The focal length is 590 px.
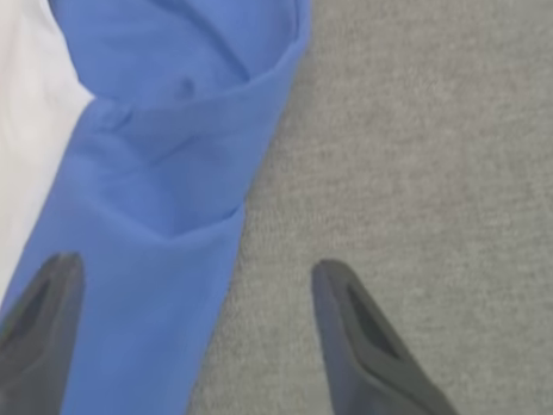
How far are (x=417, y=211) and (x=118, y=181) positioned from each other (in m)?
0.085

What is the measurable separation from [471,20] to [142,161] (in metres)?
0.111

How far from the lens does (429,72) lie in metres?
0.188

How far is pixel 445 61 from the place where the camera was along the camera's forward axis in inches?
7.46

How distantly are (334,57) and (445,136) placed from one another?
0.041 m

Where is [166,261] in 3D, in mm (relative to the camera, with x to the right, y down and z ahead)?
(-30, 15, 158)

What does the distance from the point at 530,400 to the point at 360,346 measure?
89mm

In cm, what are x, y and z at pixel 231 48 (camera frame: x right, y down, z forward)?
(-1.4, -5.0, 18.6)

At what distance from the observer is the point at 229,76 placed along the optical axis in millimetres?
186

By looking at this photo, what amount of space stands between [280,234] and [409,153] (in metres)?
0.044

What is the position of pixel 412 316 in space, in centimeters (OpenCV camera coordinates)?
(3.6, 2.9, 16.4)

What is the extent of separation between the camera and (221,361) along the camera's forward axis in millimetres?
162

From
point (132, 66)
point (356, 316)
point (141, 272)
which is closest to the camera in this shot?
point (356, 316)

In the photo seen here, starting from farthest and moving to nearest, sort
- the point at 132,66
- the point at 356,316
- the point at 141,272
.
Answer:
1. the point at 132,66
2. the point at 141,272
3. the point at 356,316

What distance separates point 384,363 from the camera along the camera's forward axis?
3.44 inches

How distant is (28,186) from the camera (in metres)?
0.175

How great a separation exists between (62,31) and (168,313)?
0.353ft

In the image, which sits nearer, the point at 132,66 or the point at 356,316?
the point at 356,316

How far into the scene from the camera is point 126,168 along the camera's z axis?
16.8 centimetres

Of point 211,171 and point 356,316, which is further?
point 211,171

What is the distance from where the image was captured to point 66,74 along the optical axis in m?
0.188

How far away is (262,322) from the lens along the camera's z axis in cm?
16.4

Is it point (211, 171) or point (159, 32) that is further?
point (159, 32)
